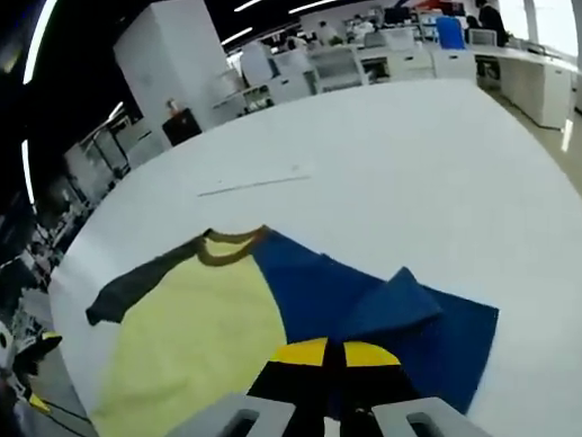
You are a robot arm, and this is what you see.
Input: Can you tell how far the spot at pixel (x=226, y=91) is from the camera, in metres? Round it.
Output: 2.37 m.
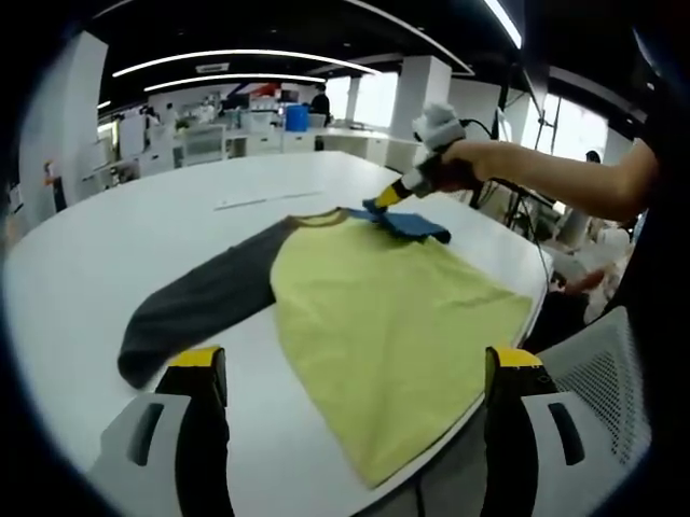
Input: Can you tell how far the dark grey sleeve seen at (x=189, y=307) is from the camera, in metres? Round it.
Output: 0.22 m.
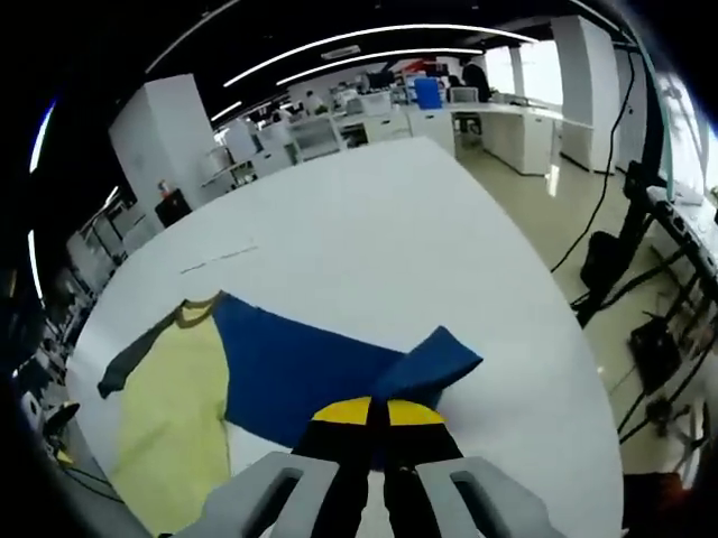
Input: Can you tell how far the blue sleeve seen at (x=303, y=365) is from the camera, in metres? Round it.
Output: 0.23 m.
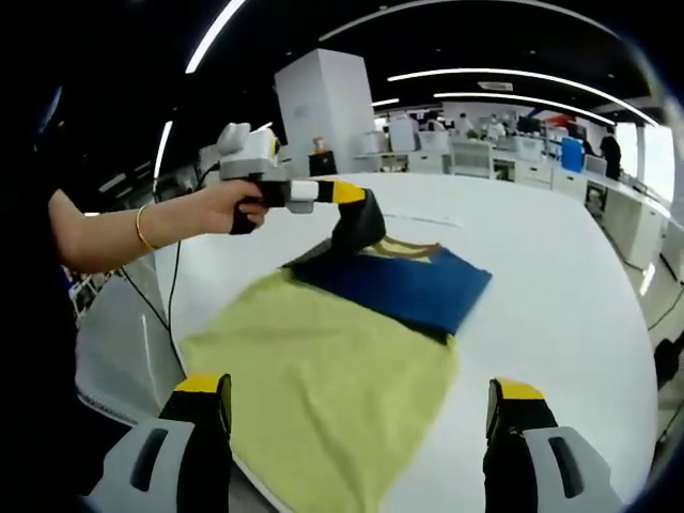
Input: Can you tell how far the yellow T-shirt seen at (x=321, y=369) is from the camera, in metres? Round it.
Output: 0.23 m.
